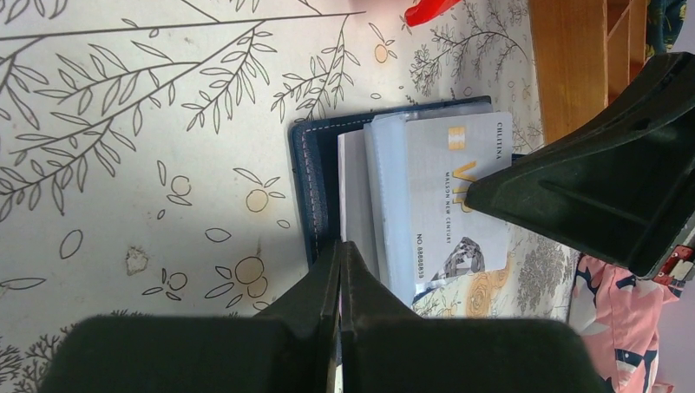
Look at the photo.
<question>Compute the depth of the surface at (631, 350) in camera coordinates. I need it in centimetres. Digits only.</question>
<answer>42.1</answer>
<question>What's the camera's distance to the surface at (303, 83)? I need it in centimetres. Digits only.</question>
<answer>13.7</answer>
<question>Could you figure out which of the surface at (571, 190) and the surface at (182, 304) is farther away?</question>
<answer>surface at (571, 190)</answer>
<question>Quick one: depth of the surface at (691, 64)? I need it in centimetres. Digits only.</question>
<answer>16.4</answer>
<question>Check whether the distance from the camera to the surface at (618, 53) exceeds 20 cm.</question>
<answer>Yes.</answer>
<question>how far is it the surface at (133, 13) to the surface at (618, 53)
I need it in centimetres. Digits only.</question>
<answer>38.4</answer>
